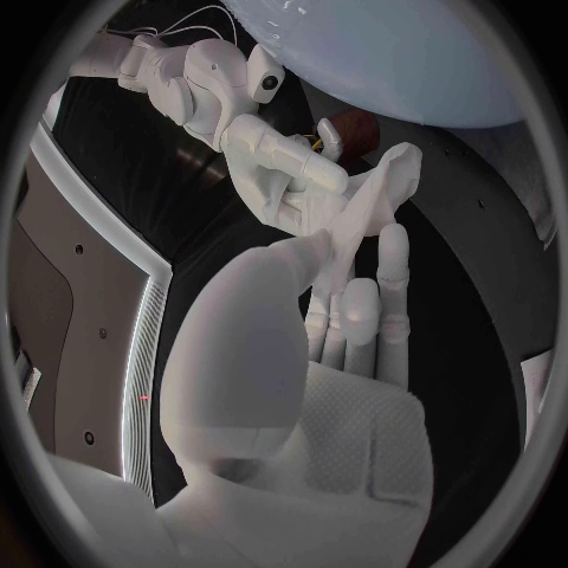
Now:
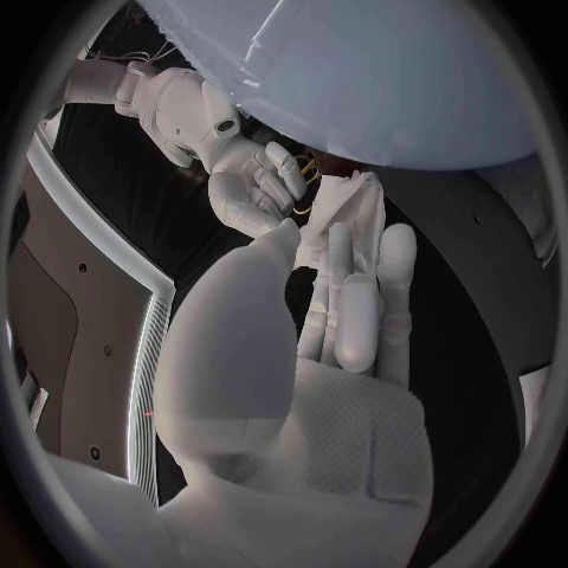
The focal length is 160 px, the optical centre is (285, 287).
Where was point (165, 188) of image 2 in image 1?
[164, 170]
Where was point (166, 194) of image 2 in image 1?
[165, 176]
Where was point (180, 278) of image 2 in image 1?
[177, 262]
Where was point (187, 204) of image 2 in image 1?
[187, 186]
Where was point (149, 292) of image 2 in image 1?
[146, 275]
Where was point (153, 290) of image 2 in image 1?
[150, 273]
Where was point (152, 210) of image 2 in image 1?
[150, 191]
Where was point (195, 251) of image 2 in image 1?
[193, 235]
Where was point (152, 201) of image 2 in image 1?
[151, 183]
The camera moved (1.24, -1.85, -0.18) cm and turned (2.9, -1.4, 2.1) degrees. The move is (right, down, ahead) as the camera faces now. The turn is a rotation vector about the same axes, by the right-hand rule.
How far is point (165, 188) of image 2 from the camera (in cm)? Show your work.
Same point in image 1: (164, 170)
Lens distortion: too large to triangulate
Estimated depth: about 81.9 cm
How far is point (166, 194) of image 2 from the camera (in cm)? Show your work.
Same point in image 1: (165, 176)
Lens distortion: too large to triangulate
Estimated depth: about 85.0 cm
